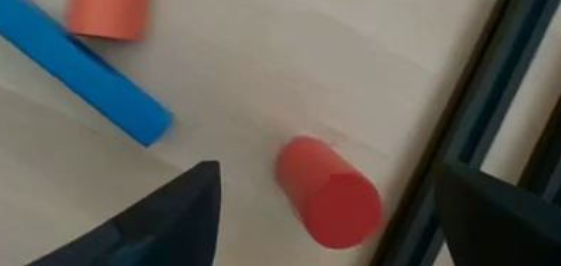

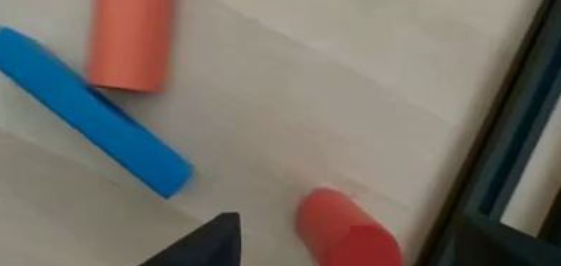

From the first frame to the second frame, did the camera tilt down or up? Up
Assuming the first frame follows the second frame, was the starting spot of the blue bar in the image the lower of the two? Yes
